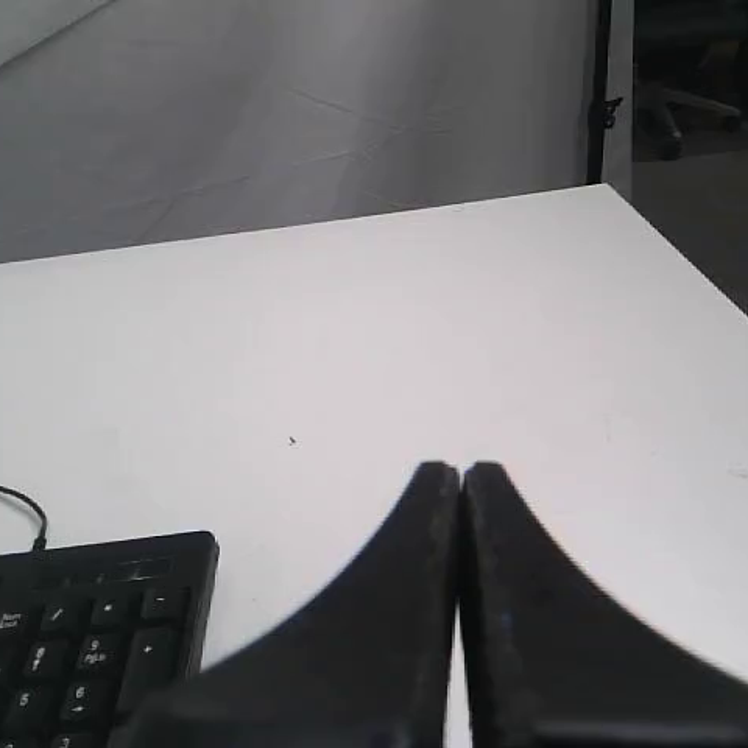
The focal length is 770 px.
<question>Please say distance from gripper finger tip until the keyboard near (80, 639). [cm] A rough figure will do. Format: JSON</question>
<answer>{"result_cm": 25}</answer>
